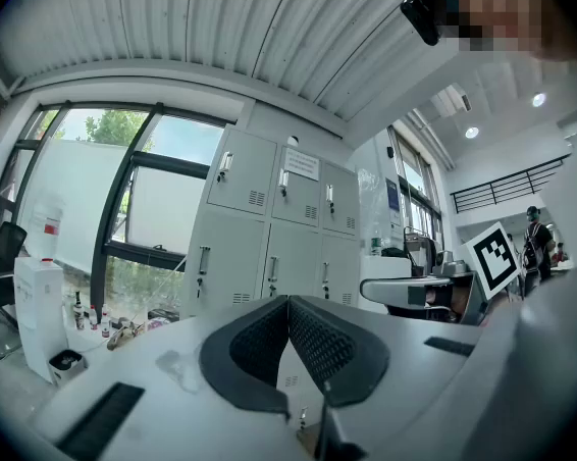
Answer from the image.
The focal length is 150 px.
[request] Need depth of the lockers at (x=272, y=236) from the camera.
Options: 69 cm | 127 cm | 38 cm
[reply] 69 cm
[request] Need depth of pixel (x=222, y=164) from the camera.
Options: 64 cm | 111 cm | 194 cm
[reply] 64 cm
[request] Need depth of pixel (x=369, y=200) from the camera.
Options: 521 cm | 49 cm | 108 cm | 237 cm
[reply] 108 cm
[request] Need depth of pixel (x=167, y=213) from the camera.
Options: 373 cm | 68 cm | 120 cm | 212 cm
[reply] 120 cm
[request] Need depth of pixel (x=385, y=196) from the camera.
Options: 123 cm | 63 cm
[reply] 123 cm
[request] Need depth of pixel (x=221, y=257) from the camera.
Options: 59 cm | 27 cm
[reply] 59 cm
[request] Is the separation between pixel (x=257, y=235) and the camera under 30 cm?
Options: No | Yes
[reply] No
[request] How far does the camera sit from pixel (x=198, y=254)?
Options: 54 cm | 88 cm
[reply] 54 cm
